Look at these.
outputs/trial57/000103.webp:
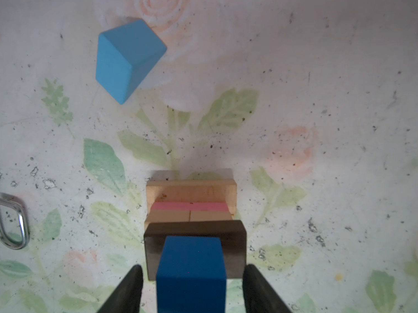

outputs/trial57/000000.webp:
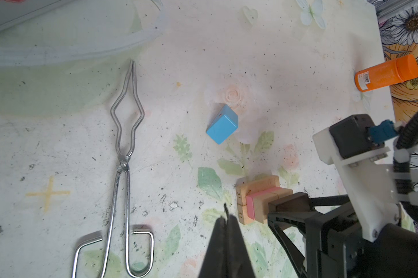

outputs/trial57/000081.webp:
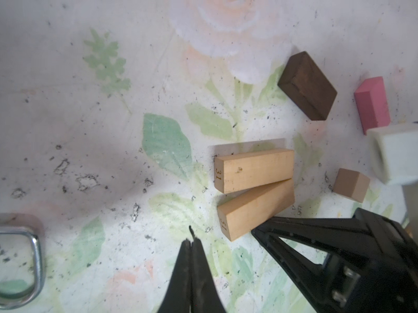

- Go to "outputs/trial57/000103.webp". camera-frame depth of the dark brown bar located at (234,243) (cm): 10.7
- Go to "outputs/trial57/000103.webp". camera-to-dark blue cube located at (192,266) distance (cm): 8.3
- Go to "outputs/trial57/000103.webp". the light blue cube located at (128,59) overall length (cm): 5.5
